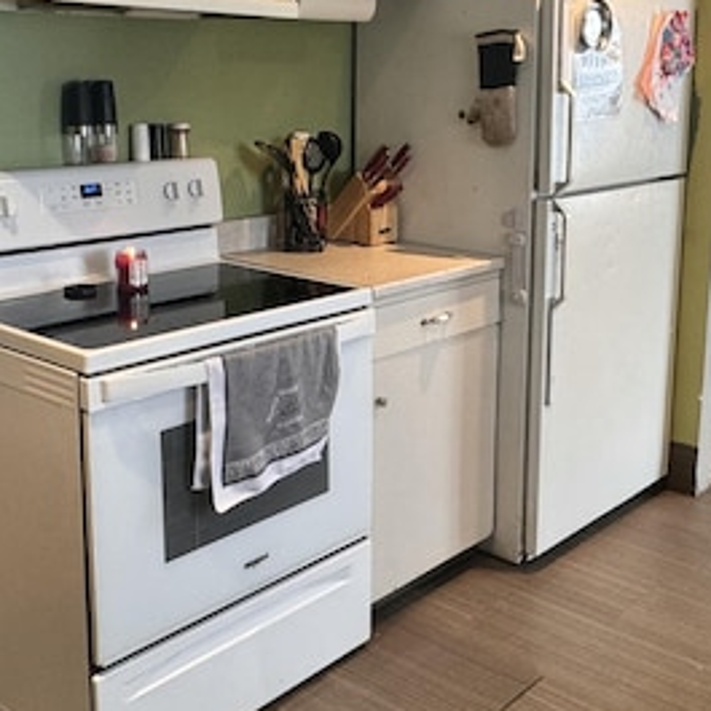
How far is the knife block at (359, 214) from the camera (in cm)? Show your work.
Opposite edges: (330, 210), (397, 210)
Real size ≈ 20.0 cm
Size in pixels = 397 − 330 = 67 px
Focal length ≈ 1050 px
Distance = focal length × real size ÷ size in pixels = 1050 × 20.0 ÷ 67 = 313.4 cm
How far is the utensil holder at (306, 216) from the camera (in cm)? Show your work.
Opposite edges: (291, 188), (291, 252)
Real size ≈ 17.9 cm
Size in pixels = 252 − 188 = 64 px
Distance = focal length × real size ÷ size in pixels = 1050 × 17.9 ÷ 64 = 293.7 cm
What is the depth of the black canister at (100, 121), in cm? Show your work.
Opposite edges: (100, 78), (105, 163)
Real size ≈ 20.2 cm
Size in pixels = √((105 − 100)² + (163 − 78)²) = 85 px
Distance = focal length × real size ÷ size in pixels = 1050 × 20.2 ÷ 85 = 249.5 cm
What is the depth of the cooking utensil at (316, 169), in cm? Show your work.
Opposite edges: (310, 136), (324, 192)
Real size ≈ 16.8 cm
Size in pixels = √((324 − 310)² + (192 − 136)²) = 58 px
Distance = focal length × real size ÷ size in pixels = 1050 × 16.8 ÷ 58 = 304.1 cm
